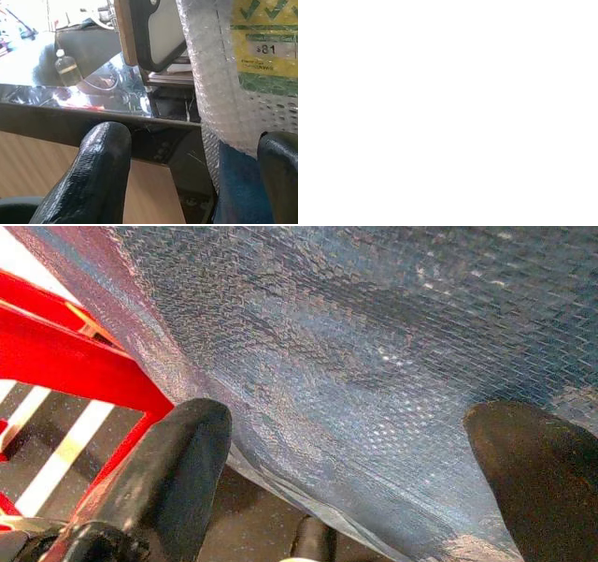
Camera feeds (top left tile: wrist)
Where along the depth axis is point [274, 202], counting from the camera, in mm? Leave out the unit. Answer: 88
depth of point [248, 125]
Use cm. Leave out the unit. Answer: 21.8
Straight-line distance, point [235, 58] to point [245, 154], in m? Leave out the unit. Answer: 0.110
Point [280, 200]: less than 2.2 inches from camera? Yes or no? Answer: No
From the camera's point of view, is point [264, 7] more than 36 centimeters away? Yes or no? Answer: No
